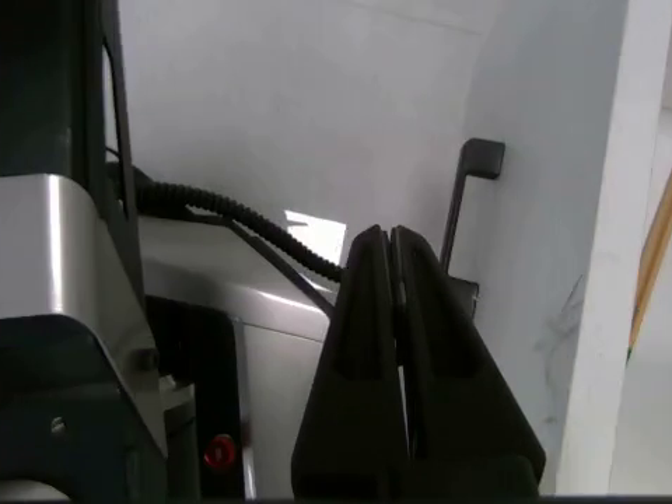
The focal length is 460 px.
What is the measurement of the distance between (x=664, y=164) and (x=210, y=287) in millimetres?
391

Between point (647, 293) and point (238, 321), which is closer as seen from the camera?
point (647, 293)

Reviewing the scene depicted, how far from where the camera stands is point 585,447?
0.438 feet

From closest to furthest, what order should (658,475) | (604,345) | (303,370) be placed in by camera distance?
(604,345), (658,475), (303,370)

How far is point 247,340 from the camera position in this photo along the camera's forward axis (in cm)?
44.3

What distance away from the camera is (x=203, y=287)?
44.6cm

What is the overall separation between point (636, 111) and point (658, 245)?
0.675ft

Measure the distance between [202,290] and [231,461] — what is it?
0.16m

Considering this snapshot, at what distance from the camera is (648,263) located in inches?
11.89

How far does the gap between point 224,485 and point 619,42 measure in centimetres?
44.6

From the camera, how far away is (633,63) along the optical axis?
144mm

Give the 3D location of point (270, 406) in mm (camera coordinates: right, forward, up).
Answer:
(-63, 438, -149)

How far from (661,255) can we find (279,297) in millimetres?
317

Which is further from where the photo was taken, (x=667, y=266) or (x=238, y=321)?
(x=238, y=321)

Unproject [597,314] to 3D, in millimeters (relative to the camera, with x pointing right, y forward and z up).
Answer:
(81, 138, -20)

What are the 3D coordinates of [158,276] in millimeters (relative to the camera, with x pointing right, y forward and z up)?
(-170, 444, -24)

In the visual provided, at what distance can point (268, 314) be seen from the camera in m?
0.44

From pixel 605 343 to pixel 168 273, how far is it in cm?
39.3

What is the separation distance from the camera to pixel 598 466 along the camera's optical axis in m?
0.13

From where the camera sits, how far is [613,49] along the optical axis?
0.15m

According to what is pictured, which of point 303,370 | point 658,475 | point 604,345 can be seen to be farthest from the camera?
point 303,370

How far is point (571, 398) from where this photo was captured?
0.444 ft

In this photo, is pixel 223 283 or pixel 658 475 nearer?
pixel 658 475
